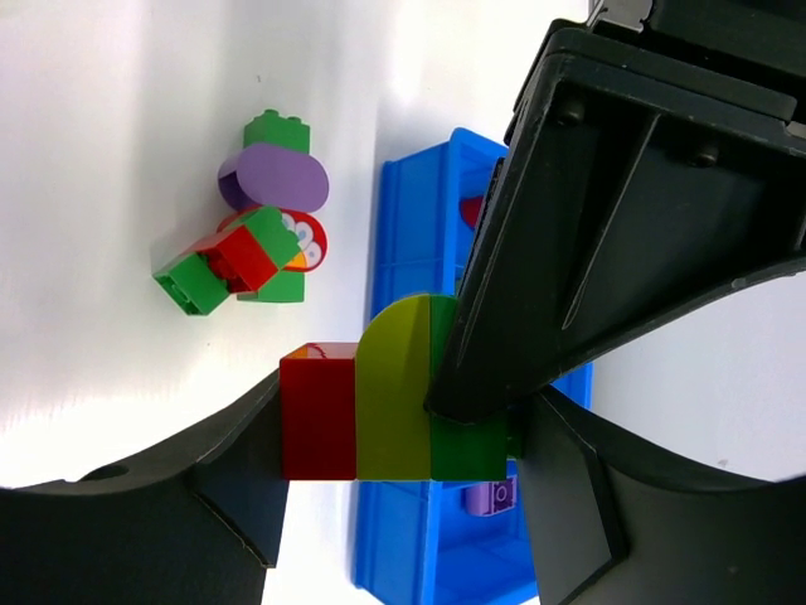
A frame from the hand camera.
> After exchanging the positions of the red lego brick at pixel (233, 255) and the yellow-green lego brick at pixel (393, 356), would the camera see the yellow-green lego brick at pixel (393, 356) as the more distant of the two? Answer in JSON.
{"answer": "yes"}
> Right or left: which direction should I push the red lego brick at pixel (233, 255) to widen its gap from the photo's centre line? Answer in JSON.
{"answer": "left"}
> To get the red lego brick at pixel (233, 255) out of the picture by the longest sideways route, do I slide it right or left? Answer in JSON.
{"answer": "right"}
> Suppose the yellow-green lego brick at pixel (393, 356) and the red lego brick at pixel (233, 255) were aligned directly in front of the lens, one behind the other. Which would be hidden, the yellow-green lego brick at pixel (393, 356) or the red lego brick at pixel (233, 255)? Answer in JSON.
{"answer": "the red lego brick"}
